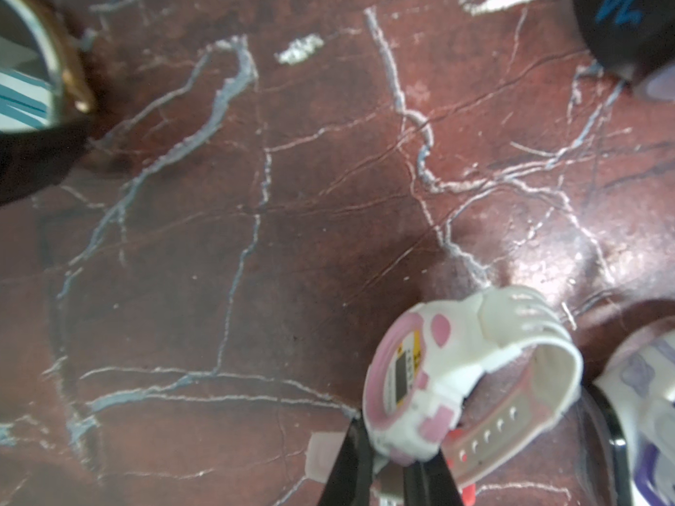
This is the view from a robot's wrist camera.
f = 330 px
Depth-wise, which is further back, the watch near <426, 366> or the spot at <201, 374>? the spot at <201, 374>
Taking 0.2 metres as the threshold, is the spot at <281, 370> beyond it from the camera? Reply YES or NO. NO
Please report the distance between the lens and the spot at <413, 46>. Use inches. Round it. approx. 3 inches
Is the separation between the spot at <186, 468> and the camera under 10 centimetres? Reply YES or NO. NO
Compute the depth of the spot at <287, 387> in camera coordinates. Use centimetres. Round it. approx. 11 centimetres
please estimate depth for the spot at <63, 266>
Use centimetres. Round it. approx. 11 centimetres
